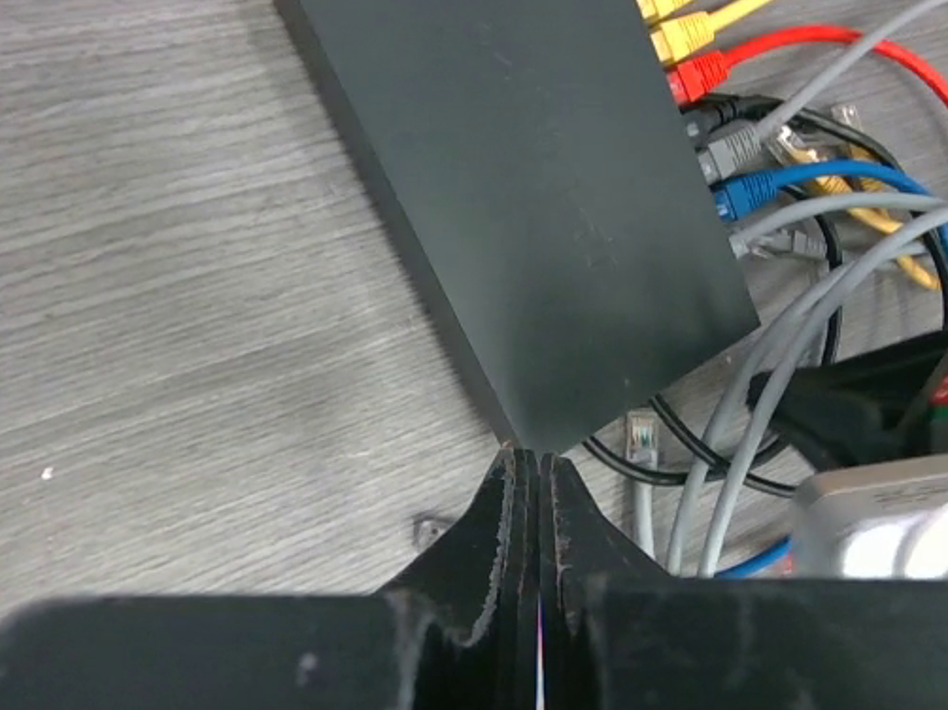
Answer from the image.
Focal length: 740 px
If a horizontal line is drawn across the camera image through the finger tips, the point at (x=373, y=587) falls below it.
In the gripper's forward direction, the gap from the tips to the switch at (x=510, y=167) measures 4 inches.
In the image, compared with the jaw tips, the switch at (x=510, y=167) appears higher.
